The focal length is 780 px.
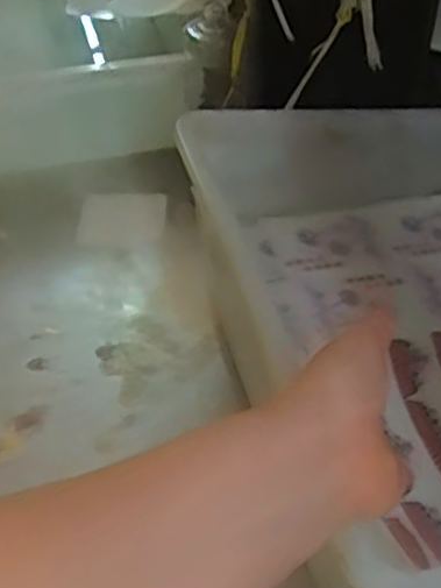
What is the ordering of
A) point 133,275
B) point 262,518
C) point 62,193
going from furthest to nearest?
point 62,193, point 133,275, point 262,518

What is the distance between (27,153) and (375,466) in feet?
2.347

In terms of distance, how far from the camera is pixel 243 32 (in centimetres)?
68.0

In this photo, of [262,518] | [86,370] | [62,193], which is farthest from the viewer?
[62,193]

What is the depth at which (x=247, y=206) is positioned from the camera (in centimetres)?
79.7

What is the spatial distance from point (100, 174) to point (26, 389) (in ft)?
1.084

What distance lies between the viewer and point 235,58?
2.312 feet

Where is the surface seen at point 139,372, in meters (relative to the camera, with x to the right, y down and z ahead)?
(-0.080, 0.076, 0.769)

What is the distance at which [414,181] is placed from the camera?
0.856 meters

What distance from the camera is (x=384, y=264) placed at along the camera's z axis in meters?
0.784

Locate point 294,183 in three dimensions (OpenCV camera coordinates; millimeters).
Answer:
(79, -117, 813)

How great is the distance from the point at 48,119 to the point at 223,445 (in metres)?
0.681

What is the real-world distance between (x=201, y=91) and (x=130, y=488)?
68.8 cm

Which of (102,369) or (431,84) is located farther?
(431,84)

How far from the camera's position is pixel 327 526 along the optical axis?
0.360 m

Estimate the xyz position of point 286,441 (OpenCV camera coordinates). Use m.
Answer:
(0.030, 0.067, 0.358)

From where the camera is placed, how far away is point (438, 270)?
2.568 ft

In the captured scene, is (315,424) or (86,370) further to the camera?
(86,370)

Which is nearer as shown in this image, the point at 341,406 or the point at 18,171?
the point at 341,406

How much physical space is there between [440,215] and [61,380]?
43.6cm

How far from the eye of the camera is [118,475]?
0.336 metres

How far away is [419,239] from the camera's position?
81.3 centimetres

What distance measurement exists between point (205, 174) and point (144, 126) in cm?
24.0
